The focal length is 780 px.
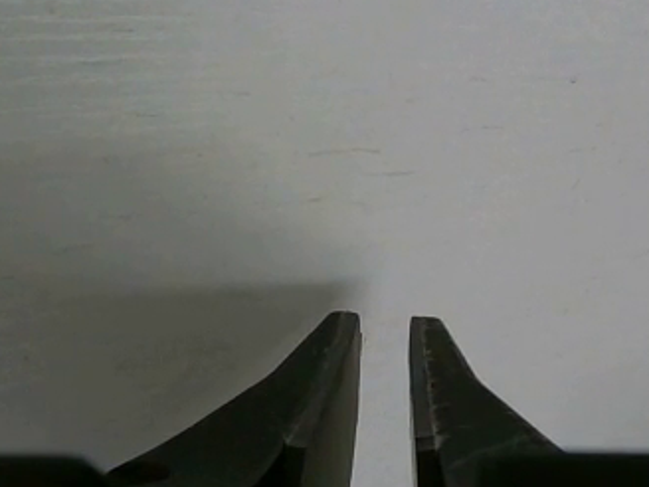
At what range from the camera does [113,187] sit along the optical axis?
0.407 ft

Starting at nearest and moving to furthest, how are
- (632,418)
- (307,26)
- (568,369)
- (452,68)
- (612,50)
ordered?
(307,26), (452,68), (612,50), (568,369), (632,418)

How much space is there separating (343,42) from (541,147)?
6.4 centimetres

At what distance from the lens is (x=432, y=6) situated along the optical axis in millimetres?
139

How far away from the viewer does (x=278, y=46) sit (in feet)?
0.42

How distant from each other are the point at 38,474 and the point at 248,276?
0.366 feet

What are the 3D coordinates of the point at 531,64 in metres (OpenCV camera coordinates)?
(0.044, -0.038, 0.160)

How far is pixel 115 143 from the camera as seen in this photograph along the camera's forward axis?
0.12 meters

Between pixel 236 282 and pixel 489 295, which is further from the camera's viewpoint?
pixel 489 295

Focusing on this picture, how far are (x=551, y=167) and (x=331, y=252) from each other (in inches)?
2.41

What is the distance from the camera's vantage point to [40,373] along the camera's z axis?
13.4 cm

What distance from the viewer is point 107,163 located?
122 mm

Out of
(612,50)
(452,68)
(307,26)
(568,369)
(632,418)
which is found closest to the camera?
(307,26)

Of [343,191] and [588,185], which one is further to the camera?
[588,185]

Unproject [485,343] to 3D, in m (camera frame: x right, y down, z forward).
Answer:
(0.043, 0.026, 0.203)

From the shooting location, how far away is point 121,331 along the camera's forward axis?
0.14m

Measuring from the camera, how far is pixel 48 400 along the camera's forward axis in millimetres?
137

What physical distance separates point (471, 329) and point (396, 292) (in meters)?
0.03

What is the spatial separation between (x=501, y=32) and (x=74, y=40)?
0.08 m

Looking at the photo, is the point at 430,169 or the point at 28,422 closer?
the point at 28,422

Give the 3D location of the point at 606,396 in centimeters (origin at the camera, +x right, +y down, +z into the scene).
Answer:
(9.8, 5.3, 26.1)

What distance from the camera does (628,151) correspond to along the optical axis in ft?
0.64
